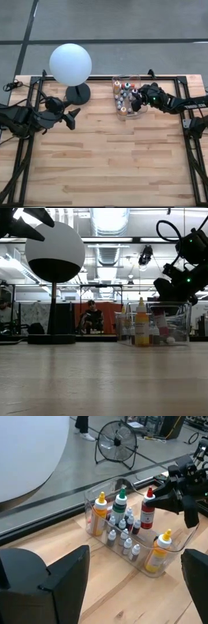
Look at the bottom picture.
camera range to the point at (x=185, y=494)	40 cm
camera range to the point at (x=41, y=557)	42 cm
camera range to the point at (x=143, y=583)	40 cm
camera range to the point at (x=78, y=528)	50 cm
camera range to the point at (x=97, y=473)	264 cm
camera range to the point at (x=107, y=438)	273 cm
